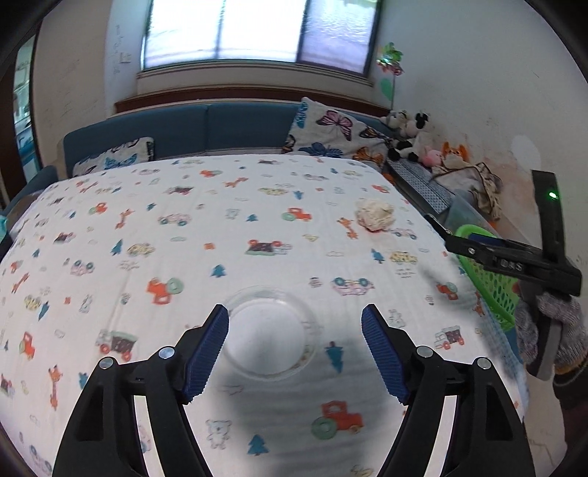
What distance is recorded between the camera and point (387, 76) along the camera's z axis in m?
1.181

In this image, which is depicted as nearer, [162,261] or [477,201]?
[162,261]

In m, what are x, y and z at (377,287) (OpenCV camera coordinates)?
(0.102, 0.046, 0.261)

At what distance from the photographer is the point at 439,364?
0.211ft

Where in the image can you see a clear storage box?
[467, 213]

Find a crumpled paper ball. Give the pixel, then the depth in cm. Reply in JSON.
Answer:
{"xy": [375, 215], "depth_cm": 32.2}

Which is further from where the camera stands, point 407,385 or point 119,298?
point 119,298

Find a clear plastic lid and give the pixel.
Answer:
[270, 332]

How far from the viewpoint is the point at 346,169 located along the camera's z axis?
0.524 m

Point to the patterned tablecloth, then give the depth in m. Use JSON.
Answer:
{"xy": [221, 228], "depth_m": 0.303}

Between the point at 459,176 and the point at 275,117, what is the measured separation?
1.013 m

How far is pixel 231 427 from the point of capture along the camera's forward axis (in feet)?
0.436

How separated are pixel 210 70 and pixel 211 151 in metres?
0.911

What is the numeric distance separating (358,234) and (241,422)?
290mm

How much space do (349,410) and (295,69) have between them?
2.056 m

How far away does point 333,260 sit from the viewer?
0.285 meters

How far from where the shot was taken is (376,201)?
321 millimetres

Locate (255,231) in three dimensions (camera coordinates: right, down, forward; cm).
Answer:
(-5.1, -2.5, 30.6)

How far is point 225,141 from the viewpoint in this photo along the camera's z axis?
3.587ft

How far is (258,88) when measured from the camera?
3.884ft

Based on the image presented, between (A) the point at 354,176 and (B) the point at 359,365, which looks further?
(A) the point at 354,176
